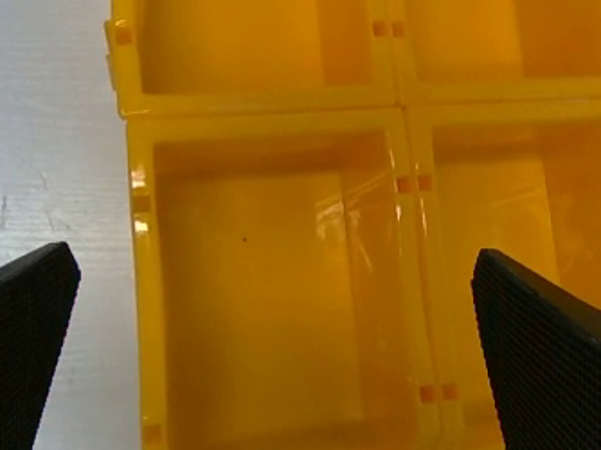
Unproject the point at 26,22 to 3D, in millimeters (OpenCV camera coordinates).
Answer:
(-140, -103, 351)

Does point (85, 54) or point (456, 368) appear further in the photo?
point (85, 54)

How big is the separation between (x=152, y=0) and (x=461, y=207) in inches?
7.84

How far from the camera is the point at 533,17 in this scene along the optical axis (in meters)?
0.386

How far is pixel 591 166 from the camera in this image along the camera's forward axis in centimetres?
35.6

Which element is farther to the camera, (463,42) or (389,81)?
(463,42)

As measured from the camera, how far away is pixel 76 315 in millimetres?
345

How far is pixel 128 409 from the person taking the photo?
1.136 feet

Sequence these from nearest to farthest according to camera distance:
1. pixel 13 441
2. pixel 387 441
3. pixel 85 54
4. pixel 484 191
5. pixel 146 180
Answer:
pixel 13 441
pixel 146 180
pixel 387 441
pixel 85 54
pixel 484 191

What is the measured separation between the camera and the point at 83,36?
14.03 inches

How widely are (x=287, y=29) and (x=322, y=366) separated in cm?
17.8

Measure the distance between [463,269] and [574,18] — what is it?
142 millimetres

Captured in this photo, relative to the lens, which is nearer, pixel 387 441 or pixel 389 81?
pixel 389 81

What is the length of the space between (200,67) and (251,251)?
99 mm

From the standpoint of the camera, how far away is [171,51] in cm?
36.0

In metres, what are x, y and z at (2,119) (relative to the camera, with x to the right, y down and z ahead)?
(-0.148, -0.053, 0.345)

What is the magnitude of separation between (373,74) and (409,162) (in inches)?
1.63

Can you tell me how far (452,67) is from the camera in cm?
39.2

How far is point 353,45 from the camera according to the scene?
32.5 cm

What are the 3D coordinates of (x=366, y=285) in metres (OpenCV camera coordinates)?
(0.032, 0.029, 0.346)

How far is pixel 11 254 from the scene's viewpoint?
34.2cm

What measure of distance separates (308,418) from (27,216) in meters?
0.171

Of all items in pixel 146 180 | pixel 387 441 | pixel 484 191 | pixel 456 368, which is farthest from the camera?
pixel 484 191
